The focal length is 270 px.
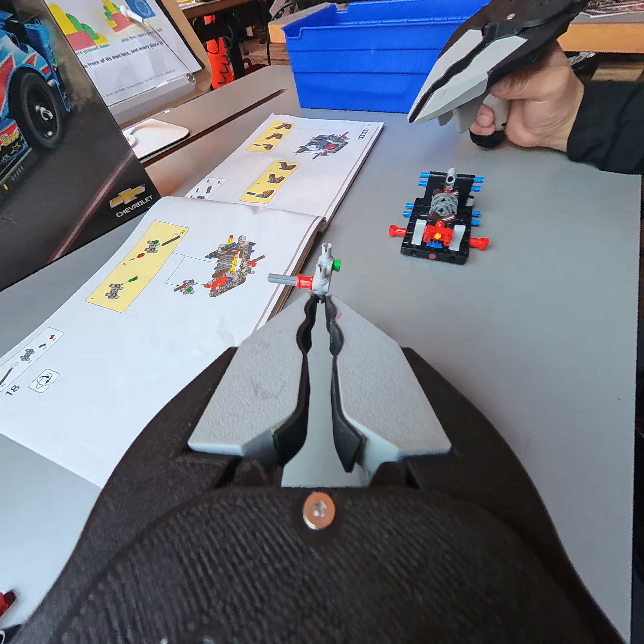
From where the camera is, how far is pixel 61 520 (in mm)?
150

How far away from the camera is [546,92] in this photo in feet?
0.863

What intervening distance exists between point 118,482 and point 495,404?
18.7cm

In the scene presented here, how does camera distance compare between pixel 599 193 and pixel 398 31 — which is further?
pixel 398 31

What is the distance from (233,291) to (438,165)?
298 millimetres

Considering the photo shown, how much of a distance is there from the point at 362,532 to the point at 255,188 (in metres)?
0.356

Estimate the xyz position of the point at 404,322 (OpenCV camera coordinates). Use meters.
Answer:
(0.063, 0.000, 0.208)

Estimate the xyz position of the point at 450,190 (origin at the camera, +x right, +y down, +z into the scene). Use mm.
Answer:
(125, -128, 262)

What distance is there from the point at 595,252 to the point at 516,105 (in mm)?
196

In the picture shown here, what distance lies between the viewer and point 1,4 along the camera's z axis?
19.6 centimetres

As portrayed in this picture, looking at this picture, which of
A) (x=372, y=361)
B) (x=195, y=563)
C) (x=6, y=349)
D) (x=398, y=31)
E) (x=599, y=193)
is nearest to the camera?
(x=195, y=563)

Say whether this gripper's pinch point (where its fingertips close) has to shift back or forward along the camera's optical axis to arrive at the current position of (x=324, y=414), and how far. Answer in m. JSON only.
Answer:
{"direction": "forward", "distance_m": 0.020}

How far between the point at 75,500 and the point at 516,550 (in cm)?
21.5

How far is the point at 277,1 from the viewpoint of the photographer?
2410 mm

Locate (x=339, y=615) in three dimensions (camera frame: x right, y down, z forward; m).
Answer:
(0.002, 0.042, 0.039)

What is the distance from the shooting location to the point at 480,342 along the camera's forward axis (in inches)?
7.58

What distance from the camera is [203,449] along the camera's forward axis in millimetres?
64

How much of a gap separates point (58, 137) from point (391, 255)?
1.069ft

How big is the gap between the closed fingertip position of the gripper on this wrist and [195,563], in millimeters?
123

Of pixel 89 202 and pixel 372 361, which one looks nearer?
pixel 372 361

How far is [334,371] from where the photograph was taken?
88 mm

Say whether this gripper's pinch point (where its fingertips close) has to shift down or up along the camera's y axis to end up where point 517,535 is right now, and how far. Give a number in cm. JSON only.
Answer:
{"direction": "down", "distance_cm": 5.5}

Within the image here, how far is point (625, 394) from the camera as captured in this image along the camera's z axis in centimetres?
16.4

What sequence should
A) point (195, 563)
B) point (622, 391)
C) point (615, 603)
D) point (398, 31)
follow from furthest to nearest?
1. point (398, 31)
2. point (622, 391)
3. point (615, 603)
4. point (195, 563)

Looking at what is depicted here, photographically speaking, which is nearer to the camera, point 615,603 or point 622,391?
point 615,603

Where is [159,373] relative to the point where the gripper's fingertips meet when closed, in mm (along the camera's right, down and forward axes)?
(-117, 52, 43)

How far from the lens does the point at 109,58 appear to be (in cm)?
33.7
